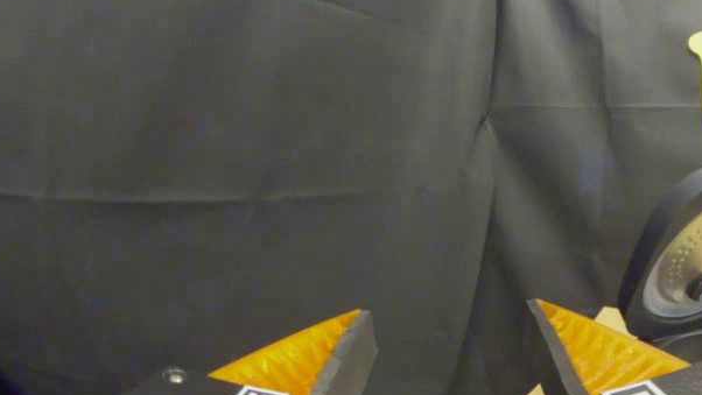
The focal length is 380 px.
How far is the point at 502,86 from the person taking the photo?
36.95 inches

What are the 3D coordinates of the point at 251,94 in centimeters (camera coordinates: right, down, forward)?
(-18.7, -19.7, 63.3)

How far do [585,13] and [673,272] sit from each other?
2.745ft

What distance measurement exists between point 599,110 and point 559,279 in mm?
538

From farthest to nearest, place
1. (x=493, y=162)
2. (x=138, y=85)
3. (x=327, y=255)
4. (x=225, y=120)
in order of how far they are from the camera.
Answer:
(x=493, y=162) → (x=327, y=255) → (x=225, y=120) → (x=138, y=85)

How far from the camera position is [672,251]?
328mm

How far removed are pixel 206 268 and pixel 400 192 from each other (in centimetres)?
45.3

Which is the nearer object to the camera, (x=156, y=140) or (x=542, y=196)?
(x=156, y=140)

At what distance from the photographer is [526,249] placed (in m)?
0.945

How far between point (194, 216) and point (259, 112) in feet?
0.784

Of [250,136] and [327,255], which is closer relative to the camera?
[250,136]

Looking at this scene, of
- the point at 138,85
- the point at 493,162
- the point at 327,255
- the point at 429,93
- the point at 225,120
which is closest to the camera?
the point at 138,85

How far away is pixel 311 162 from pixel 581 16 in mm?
840

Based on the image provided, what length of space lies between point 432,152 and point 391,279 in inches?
13.99

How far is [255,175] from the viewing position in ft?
2.170

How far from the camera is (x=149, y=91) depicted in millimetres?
538

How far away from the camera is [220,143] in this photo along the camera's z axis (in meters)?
0.620

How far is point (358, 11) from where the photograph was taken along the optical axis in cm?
71.8

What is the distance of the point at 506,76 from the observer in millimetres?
926

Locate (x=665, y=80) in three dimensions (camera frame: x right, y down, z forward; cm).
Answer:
(75.1, -29.1, 61.9)

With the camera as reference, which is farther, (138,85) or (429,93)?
(429,93)

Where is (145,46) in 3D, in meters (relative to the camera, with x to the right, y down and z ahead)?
(-0.367, -0.253, 0.514)

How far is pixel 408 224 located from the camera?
849mm
